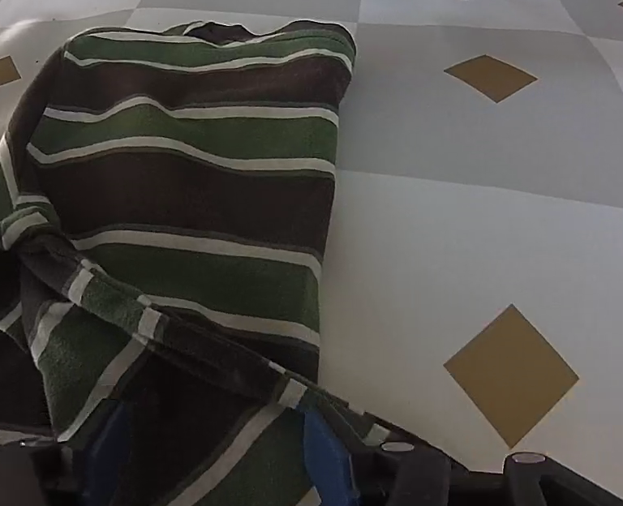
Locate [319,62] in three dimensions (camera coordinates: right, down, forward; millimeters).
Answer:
(6, -95, 292)

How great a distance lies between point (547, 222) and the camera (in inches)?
10.67

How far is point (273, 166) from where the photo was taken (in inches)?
10.33

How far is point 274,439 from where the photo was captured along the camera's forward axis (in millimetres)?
190

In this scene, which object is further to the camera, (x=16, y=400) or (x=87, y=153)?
(x=87, y=153)

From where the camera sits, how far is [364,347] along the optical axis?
0.24m

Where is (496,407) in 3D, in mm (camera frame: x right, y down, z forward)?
(72, 58, 219)

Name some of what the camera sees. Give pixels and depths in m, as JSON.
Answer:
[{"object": "checked tablecloth", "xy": [574, 230], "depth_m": 0.268}]

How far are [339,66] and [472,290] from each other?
0.421 ft

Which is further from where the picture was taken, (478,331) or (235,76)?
(235,76)

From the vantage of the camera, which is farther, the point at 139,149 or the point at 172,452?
the point at 139,149

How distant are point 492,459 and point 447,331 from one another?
0.06m

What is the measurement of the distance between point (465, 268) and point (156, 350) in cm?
13.5

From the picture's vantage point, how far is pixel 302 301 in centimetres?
22.8

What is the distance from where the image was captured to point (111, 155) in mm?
261

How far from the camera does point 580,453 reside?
20.6 cm

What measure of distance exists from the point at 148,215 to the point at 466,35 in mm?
270

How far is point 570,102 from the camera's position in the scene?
1.057ft
